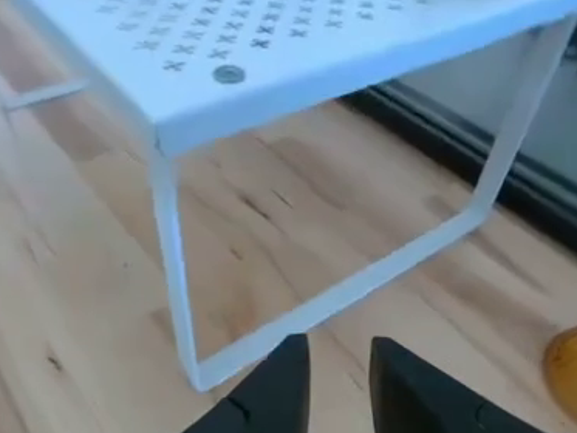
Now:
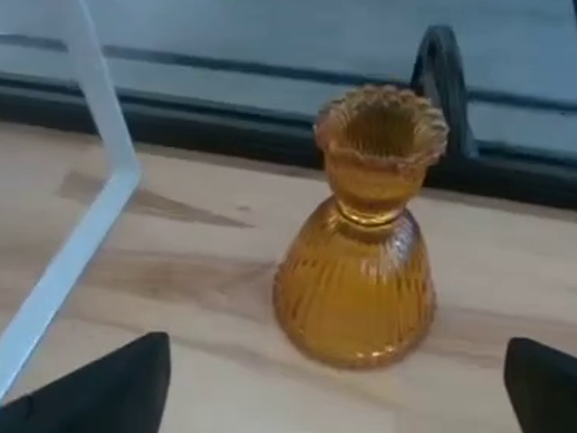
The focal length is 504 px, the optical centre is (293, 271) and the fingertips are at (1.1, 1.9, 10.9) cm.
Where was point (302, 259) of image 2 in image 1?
out of view
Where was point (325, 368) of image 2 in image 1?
[563, 415]
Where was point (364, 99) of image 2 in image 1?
out of view
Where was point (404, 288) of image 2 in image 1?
out of view
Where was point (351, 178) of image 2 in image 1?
out of view
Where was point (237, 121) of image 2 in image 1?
[571, 217]
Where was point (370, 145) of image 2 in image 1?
out of view
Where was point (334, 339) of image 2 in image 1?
out of view
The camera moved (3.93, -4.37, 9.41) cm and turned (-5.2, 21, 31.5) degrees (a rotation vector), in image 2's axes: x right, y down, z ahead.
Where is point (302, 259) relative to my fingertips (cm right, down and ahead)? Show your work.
Same point in image 1: out of view, so can't triangulate
Estimated depth ≈ 19.9 cm
Right of the camera = (x - centre x) * depth / focal length = (302 - 293) * 19.9 / 504 = 0.4 cm
Down from the camera = (y - centre y) * depth / focal length = (259 - 271) * 19.9 / 504 = -0.5 cm
Offset = (right, down, depth) - fingertips = (0.4, -0.5, 19.9) - (1.1, 1.9, 10.9) = (-0.7, -2.4, 9.0) cm
Is that point where the fingertips would close? no
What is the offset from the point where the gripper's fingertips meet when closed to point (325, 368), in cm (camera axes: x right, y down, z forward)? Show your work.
Same point in image 1: (563, 415)
Lens distortion: small
Without the rotation = (563, 415) rotated by (5.2, -21, -31.5) degrees = (381, 260)
Shift in y = 260 - 368 = -108 px
Pixels from centre = 260 - 271 = -11 px
Depth = (focal length * move down - pixels from centre * move ahead) / shift = (504 * (-4.37) - (-11) * 9.41) / (-108) = (-2202.48 - (-103.51)) / (-108) = -2098.97 / (-108) = 19.4 cm
Right of the camera = (x - centre x) * depth / focal length = (325 - 293) * 19.4 / 504 = 1.2 cm
Down from the camera = (y - centre y) * depth / focal length = (368 - 271) * 19.4 / 504 = 3.7 cm
Offset = (right, down, depth) - fingertips = (1.2, 3.7, 19.4) - (1.1, 1.9, 10.9) = (0.1, 1.8, 8.5) cm
Is that point where the fingertips would close? no
